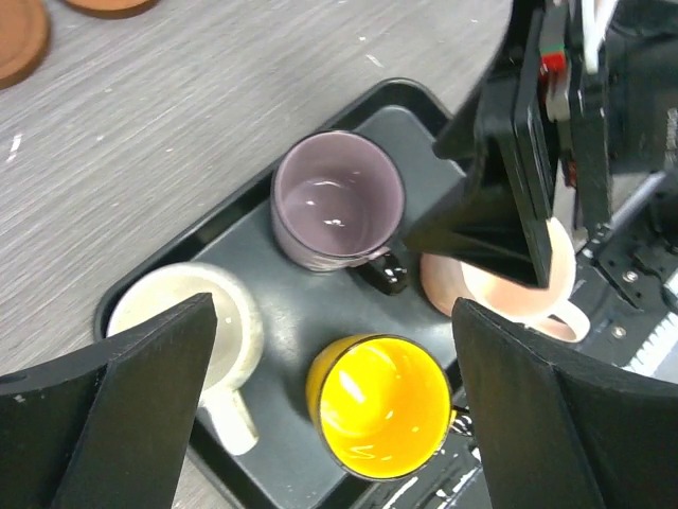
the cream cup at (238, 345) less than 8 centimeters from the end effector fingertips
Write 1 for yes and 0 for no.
0
